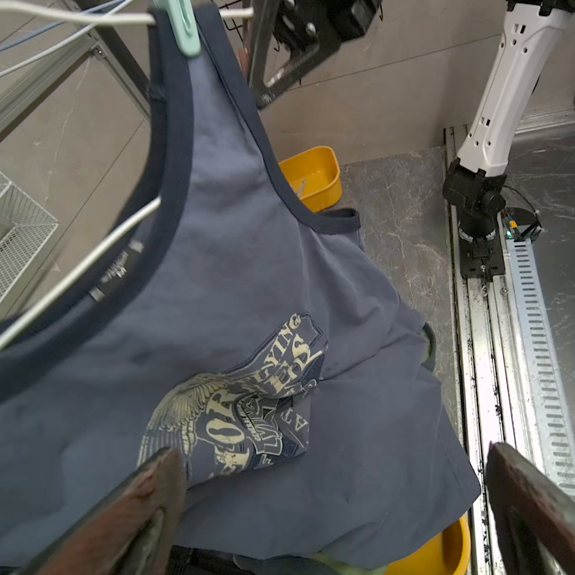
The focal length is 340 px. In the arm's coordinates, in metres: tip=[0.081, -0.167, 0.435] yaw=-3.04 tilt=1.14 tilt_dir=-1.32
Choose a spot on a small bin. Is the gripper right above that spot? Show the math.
Small bin: pixel (448, 555)
Going straight down, the gripper lands at: (433, 526)
Error right in the image: about 0.008 m
Error up in the image: about -0.023 m
Image right, in the arm's axes = (cos(yaw), sin(yaw)) = (cos(-3.04), sin(-3.04)) = (-0.995, -0.101)
Image up, in the arm's axes = (-sin(yaw), cos(yaw)) = (0.101, -0.995)
Move = error right * image right + error up * image up = 0.008 * (-0.995, -0.101) + (-0.023) * (0.101, -0.995) = (-0.010, 0.022) m
Target = tip + move = (0.081, -0.167) + (-0.010, 0.022) = (0.071, -0.145) m
Length of the move = sqrt((-0.010)^2 + 0.022^2) = 0.024 m
Lined up (within 0.02 m)? 0.024 >= 0.02, so no
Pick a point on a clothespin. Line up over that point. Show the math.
Clothespin: pixel (184, 21)
Going straight down, the gripper lands at: (433, 526)
Error right in the image: about -0.067 m
Error up in the image: about 0.208 m
Image right, in the arm's axes = (cos(yaw), sin(yaw)) = (cos(-3.04), sin(-3.04)) = (-0.995, -0.101)
Image up, in the arm's axes = (-sin(yaw), cos(yaw)) = (0.101, -0.995)
Move = error right * image right + error up * image up = -0.067 * (-0.995, -0.101) + 0.208 * (0.101, -0.995) = (0.088, -0.200) m
Target = tip + move = (0.081, -0.167) + (0.088, -0.200) = (0.169, -0.367) m
Length of the move = sqrt(0.088^2 + (-0.200)^2) = 0.219 m
Lined up already (within 0.02 m)? 0.219 >= 0.02, so no
